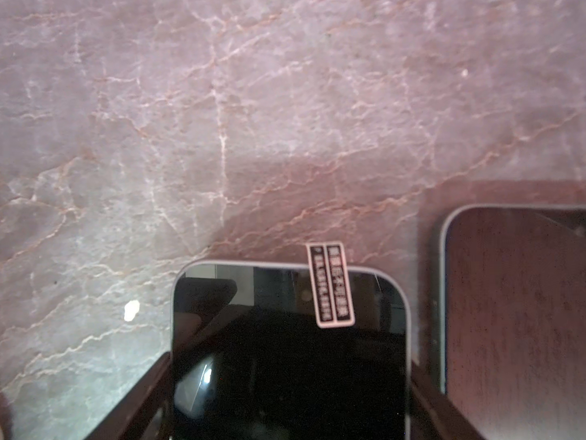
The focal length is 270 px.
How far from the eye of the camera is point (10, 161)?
10.1 centimetres

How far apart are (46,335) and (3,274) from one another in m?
0.028

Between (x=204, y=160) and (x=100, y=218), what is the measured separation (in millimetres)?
45

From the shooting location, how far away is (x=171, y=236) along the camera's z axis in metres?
0.101

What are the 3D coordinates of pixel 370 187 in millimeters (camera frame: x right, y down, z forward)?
(28, -11, 102)

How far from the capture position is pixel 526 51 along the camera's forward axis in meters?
0.105

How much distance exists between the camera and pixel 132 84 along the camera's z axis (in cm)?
10.3

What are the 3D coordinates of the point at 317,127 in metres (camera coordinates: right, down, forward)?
(0.009, -0.033, 0.103)

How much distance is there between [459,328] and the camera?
0.304 feet

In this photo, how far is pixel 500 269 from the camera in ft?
0.305

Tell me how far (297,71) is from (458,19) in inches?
2.49

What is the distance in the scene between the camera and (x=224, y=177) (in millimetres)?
102

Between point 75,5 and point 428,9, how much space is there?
0.459 ft

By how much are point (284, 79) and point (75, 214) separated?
0.094m

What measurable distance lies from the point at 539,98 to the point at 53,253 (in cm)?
19.0

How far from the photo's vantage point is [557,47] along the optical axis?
105 millimetres

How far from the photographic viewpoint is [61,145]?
102 millimetres

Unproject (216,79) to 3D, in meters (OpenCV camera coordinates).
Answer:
(-0.030, -0.051, 0.103)
